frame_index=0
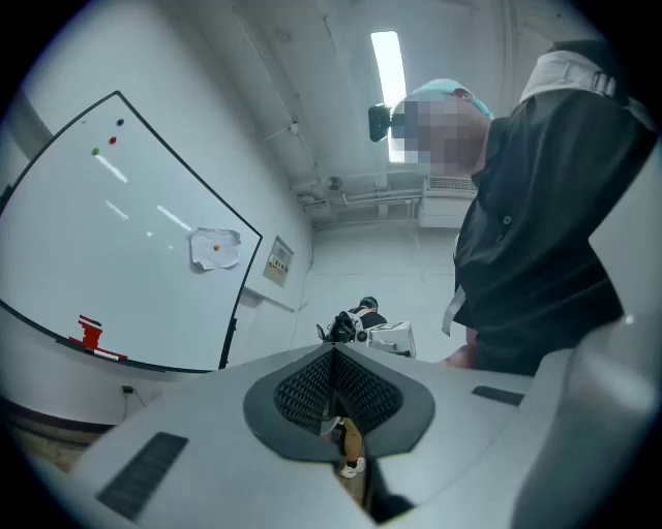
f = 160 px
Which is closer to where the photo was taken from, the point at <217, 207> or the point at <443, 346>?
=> the point at <217, 207>
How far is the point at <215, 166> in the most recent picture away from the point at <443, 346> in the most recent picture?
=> 2.94 metres
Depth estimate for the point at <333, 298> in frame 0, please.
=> 2.14 metres
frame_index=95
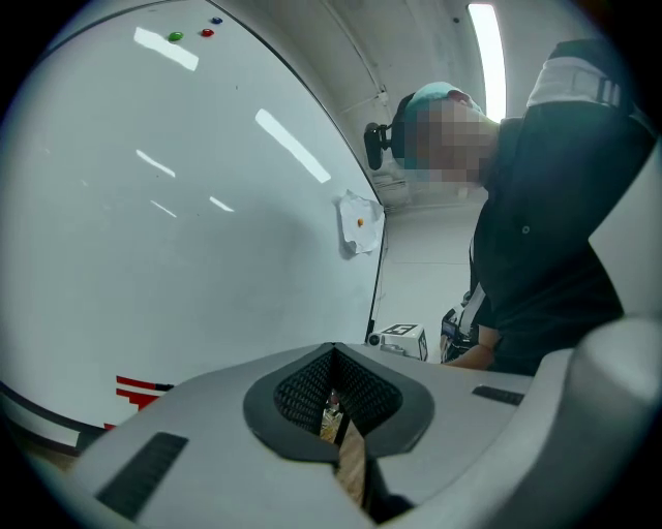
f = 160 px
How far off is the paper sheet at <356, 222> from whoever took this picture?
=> 0.45 metres
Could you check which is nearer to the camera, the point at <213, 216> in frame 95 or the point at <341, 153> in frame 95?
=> the point at <213, 216> in frame 95
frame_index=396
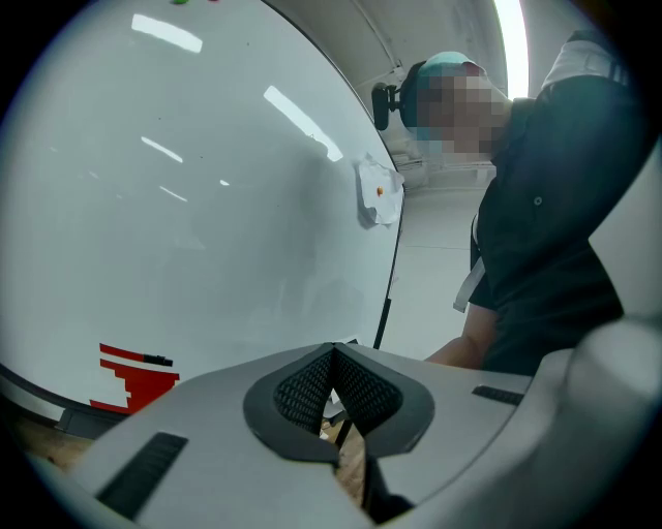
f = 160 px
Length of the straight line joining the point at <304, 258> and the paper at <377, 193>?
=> 0.33 metres
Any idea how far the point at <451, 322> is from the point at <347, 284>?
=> 1.71 metres
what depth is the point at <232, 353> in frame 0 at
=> 1.24 metres
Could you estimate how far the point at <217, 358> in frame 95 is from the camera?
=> 0.17 metres
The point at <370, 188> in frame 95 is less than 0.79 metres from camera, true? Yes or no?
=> yes
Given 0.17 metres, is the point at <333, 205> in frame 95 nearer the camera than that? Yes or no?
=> no
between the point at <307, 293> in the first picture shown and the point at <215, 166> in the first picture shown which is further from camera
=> the point at <307, 293> in the first picture shown
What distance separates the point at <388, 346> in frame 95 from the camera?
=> 0.21 metres
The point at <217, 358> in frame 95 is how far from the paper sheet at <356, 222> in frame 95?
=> 0.44 metres
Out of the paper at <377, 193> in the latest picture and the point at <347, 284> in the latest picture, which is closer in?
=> the point at <347, 284> in the latest picture
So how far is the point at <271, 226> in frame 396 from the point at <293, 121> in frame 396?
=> 0.21 metres
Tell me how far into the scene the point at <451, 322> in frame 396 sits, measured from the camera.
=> 1.38 metres
